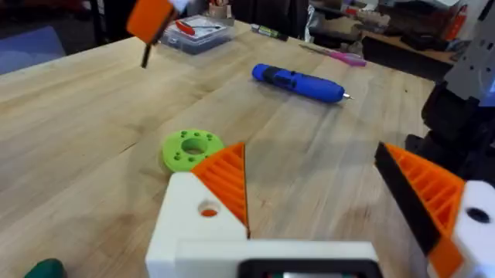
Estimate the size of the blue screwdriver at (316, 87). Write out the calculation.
Physical size ≈ 23.4 cm
Edges: (253, 68), (351, 98)
Size in the image = √((351 − 253)² + (98 − 68)²) = 102 px
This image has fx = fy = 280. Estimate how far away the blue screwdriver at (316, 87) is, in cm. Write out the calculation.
Depth = focal length × physical size ÷ size in the image = 280 × 23.4 ÷ 102 = 64.2 cm
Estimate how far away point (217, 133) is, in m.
0.469
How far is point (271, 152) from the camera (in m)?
0.452
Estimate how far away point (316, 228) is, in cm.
34.8
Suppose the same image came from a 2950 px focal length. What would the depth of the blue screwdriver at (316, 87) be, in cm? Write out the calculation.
Depth = focal length × physical size ÷ size in the image = 2950 × 23.4 ÷ 102 = 676.8 cm
